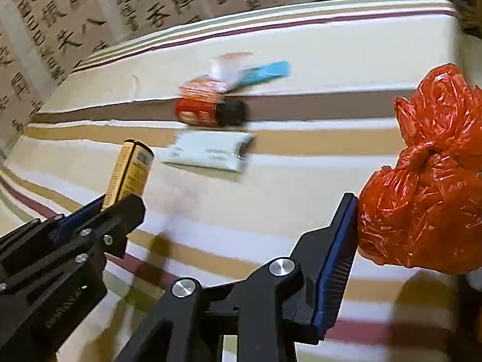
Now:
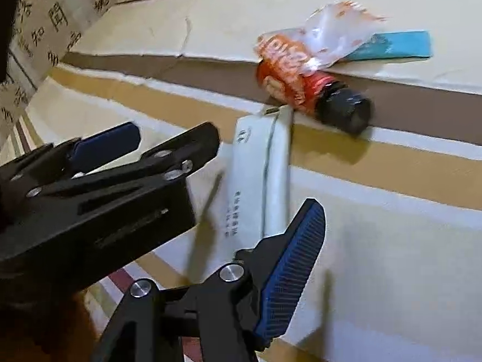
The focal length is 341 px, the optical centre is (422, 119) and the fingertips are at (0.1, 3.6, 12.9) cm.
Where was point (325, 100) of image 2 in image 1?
[221, 113]
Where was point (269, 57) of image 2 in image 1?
[188, 95]
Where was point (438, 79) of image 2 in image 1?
[290, 88]
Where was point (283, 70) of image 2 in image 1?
[195, 96]
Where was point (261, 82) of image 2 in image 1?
[178, 114]
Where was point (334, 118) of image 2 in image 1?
[227, 122]
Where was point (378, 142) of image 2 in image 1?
[251, 130]
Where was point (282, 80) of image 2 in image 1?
[192, 109]
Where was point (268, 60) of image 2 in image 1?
[186, 97]
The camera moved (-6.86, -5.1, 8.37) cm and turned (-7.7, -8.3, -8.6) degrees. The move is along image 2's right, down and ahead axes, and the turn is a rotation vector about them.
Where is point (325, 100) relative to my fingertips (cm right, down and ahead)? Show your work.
Same point in image 1: (221, 113)
Lens distortion: too large to triangulate
Depth by eye ≈ 15.6 cm
Right of the camera = (x - centre x) * depth / focal length = (325 - 422) * 15.6 / 341 = -4.4 cm
Down from the camera = (y - centre y) * depth / focal length = (100 - 119) * 15.6 / 341 = -0.9 cm
Offset = (right, down, depth) - fingertips = (-4.4, -0.9, 15.6) - (0.1, 3.6, 12.9) = (-4.5, -4.5, 2.7) cm
Is that point where the fingertips would close? no
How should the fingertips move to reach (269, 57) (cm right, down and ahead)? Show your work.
Same point in image 1: (188, 95)
Lens distortion: too large to triangulate
Depth by eye ≈ 16.7 cm
Right of the camera ≈ -8.1 cm
Down from the camera ≈ -3.3 cm
Offset = (right, down, depth) - fingertips = (-8.1, -3.3, 16.7) - (0.1, 3.6, 12.9) = (-8.2, -6.9, 3.8) cm
Is that point where the fingertips would close? no
